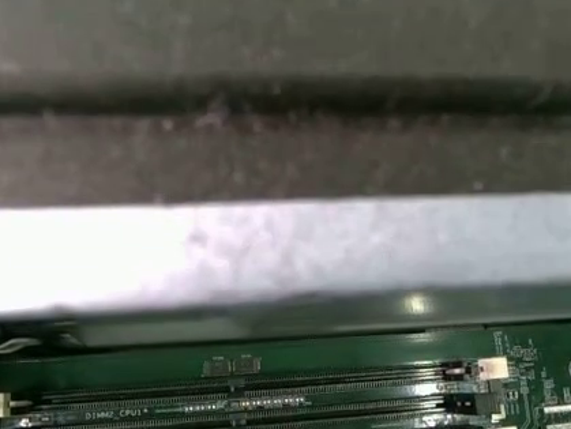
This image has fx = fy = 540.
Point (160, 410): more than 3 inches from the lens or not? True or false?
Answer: True.
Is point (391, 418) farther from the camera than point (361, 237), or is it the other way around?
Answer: Point (391, 418).
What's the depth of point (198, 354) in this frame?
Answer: 6.6 inches.
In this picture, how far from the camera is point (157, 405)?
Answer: 6.3 inches.
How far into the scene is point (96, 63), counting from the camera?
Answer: 1.1 inches.
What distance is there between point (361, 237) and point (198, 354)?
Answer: 5.9 inches.
